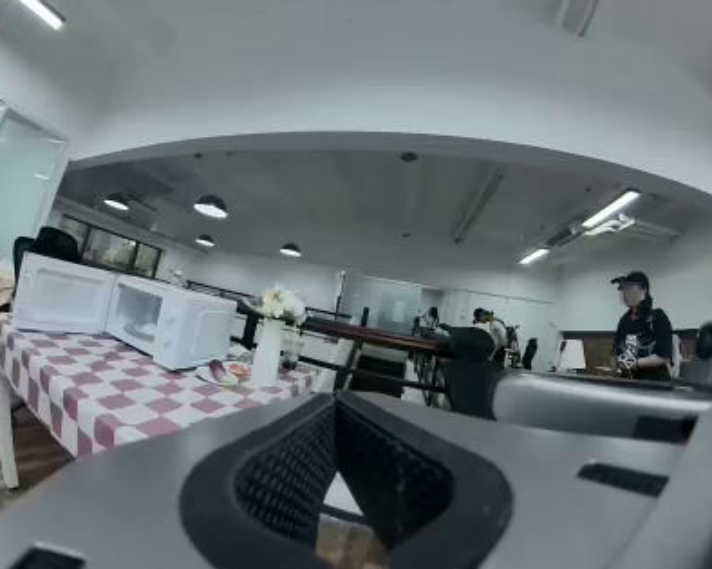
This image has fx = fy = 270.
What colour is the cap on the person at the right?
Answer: Black
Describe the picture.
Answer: A wide-angle view of an indoor room shows a table with a checked cloth, an open microwave and a vase of flowers on the left, people in the background, and grey and black equipment in the foreground.
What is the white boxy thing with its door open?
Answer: A microwave
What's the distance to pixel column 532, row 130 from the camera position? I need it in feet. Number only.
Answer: 4.3
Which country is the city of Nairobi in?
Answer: Kenya
